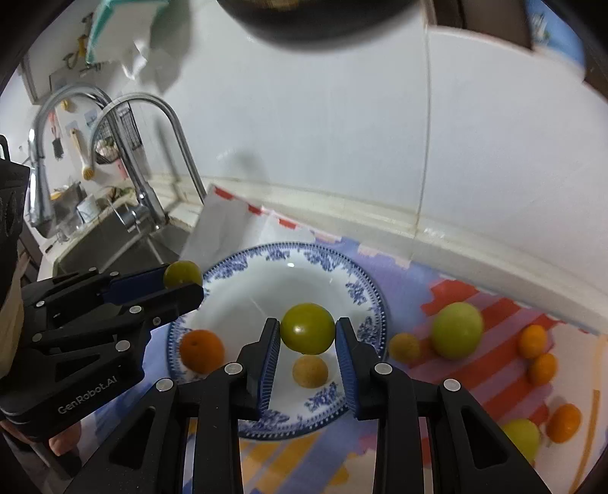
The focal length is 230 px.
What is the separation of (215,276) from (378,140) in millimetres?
232

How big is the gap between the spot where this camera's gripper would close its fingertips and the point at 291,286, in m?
0.121

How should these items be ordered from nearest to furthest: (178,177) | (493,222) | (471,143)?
(471,143) < (493,222) < (178,177)

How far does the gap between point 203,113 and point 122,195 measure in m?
0.701

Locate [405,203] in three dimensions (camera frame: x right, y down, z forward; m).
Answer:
(0.100, -0.059, 0.220)

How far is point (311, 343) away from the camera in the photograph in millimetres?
111

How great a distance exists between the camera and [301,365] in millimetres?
166

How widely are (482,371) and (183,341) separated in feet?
0.879

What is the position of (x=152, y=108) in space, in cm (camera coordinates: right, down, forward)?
(-33.2, -32.8, 33.8)

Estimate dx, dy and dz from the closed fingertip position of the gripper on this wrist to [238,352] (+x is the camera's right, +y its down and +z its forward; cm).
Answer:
(-6.5, 4.8, 7.1)

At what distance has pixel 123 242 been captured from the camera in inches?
17.24

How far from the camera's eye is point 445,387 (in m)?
0.061

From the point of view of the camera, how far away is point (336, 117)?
0.195 meters

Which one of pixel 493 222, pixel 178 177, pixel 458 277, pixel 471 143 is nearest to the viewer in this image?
pixel 471 143

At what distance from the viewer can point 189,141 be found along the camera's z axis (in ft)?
1.141

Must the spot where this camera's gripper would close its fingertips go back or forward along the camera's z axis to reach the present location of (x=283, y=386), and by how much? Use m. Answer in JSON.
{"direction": "forward", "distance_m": 0.042}

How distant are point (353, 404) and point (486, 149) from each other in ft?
0.666

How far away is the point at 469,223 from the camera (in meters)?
0.187

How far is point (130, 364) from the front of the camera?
0.066 metres

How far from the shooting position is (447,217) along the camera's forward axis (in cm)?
20.0

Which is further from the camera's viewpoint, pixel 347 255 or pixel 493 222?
pixel 347 255

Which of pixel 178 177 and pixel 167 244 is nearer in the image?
pixel 167 244

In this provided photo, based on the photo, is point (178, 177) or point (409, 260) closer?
point (409, 260)

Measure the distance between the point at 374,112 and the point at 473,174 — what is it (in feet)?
0.340

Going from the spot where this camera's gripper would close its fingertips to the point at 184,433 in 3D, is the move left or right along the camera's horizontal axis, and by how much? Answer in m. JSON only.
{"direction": "left", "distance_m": 0.043}

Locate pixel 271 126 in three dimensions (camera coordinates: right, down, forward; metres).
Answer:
(-0.043, -0.160, 0.243)

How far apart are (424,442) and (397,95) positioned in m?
0.278
